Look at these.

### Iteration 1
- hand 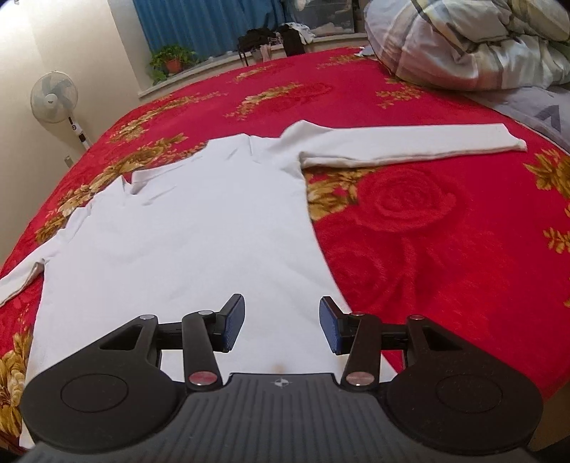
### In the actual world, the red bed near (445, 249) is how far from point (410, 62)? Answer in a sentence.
The real-world distance between the red bed near (445, 249) and point (410, 62) is approximately 25.3 inches.

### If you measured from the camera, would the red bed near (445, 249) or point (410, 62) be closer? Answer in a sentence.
The red bed near (445, 249) and point (410, 62) differ in depth, and the closer of them is the red bed near (445, 249).


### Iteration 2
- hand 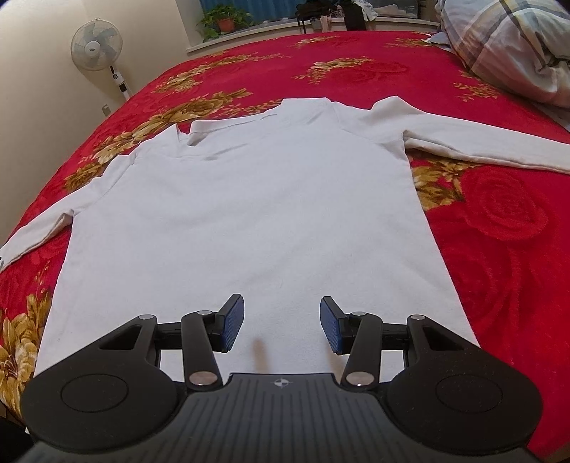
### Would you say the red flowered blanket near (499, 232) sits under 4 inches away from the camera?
no


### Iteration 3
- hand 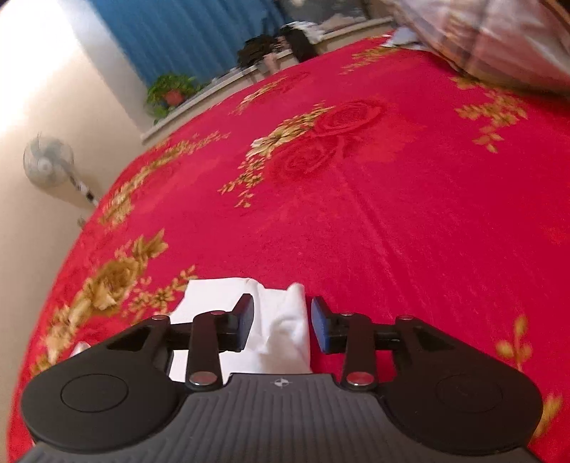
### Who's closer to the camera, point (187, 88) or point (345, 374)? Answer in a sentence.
Weighing point (187, 88) against point (345, 374) for camera distance, the nearer is point (345, 374).

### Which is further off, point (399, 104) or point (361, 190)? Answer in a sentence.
Of point (399, 104) and point (361, 190), the one sitting further away is point (399, 104).

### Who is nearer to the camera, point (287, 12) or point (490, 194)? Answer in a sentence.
From the camera's viewpoint, the closer of point (287, 12) and point (490, 194) is point (490, 194).

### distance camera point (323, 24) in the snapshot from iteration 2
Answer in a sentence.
The camera's distance to point (323, 24) in the snapshot from iteration 2 comes out to 56.7 inches.

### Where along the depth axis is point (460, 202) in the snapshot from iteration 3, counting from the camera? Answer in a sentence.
From where the picture was taken, point (460, 202) in the snapshot from iteration 3 is about 8.8 inches away.

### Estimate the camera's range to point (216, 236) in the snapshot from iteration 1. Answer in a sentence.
Looking through the camera, point (216, 236) in the snapshot from iteration 1 is about 12.6 inches away.

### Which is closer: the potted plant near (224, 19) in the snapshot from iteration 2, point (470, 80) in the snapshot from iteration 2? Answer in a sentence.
Between the potted plant near (224, 19) in the snapshot from iteration 2 and point (470, 80) in the snapshot from iteration 2, the one closer to the camera is point (470, 80) in the snapshot from iteration 2.

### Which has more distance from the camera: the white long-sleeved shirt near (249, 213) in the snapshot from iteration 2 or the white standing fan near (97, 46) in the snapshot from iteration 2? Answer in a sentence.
As for the white standing fan near (97, 46) in the snapshot from iteration 2 and the white long-sleeved shirt near (249, 213) in the snapshot from iteration 2, the farther away is the white standing fan.

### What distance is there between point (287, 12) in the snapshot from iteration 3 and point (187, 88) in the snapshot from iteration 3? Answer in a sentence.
Point (287, 12) in the snapshot from iteration 3 and point (187, 88) in the snapshot from iteration 3 sit about 40.4 inches from each other.

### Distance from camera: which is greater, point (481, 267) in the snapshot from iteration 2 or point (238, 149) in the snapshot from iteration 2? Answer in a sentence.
Measured from the camera, the farther of point (481, 267) in the snapshot from iteration 2 and point (238, 149) in the snapshot from iteration 2 is point (238, 149) in the snapshot from iteration 2.

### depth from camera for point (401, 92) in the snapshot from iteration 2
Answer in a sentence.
In camera coordinates, point (401, 92) in the snapshot from iteration 2 has a depth of 18.6 inches.

